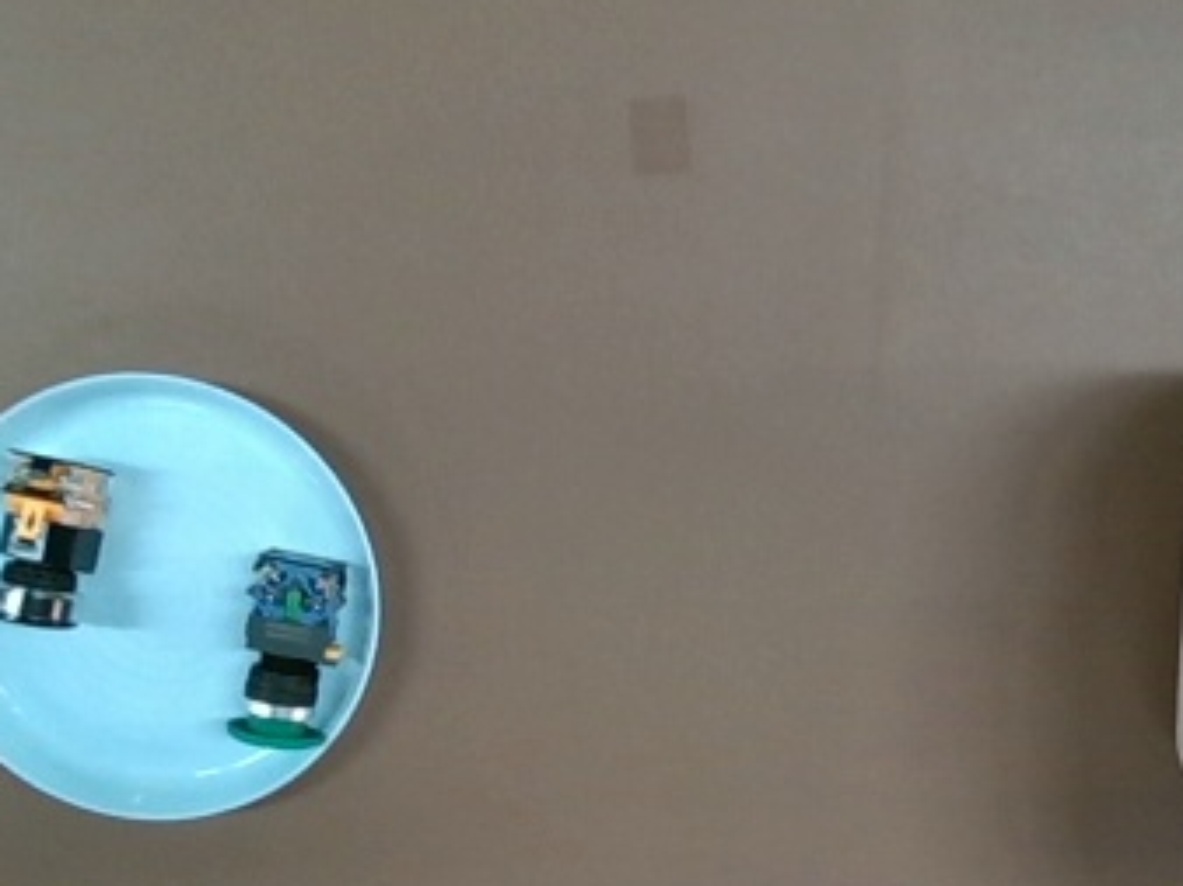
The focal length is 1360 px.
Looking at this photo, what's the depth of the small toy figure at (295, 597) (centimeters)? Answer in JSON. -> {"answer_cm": 54.7}
